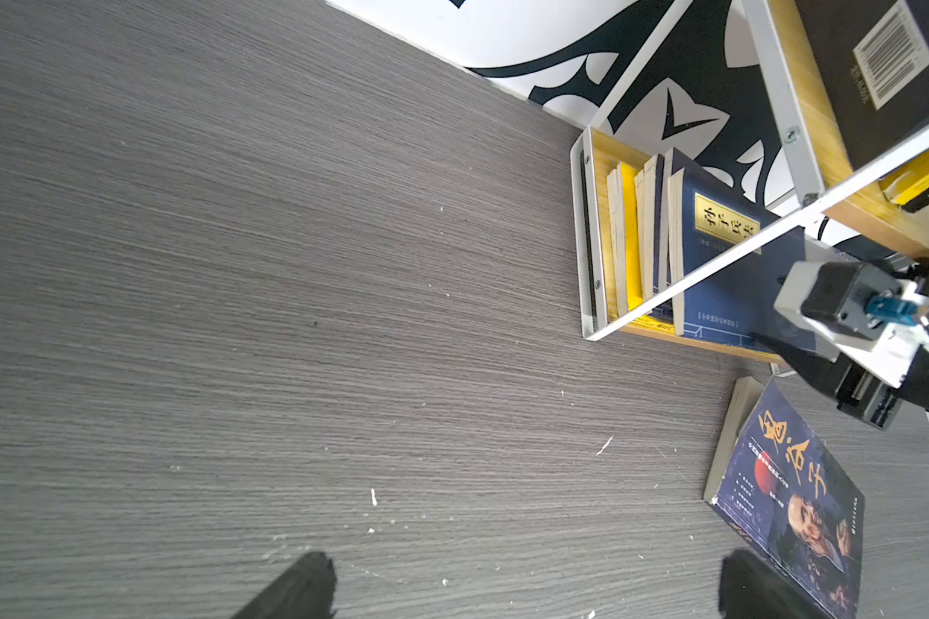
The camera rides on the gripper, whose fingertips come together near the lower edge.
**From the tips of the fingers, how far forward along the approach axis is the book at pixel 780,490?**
24.1 cm

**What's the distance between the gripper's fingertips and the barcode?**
28.8 cm

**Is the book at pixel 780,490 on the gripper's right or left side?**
right

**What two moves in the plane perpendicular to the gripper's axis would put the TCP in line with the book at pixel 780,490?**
26.4 cm to the right / 22.0 cm down

